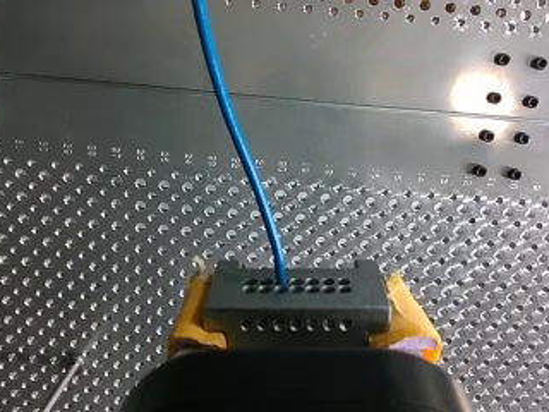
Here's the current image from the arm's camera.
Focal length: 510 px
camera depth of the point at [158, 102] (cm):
42.6
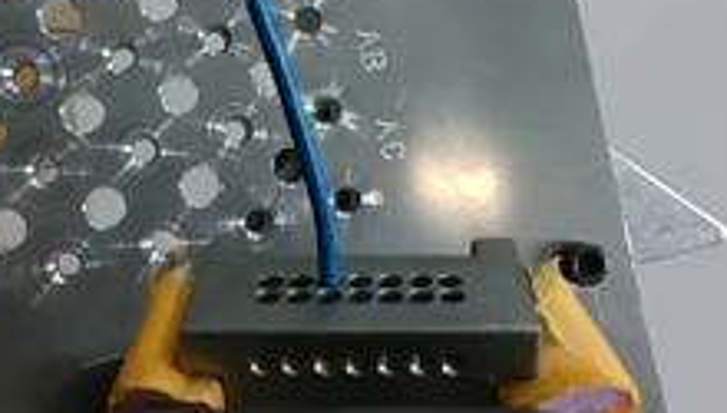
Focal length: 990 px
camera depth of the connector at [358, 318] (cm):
11.2
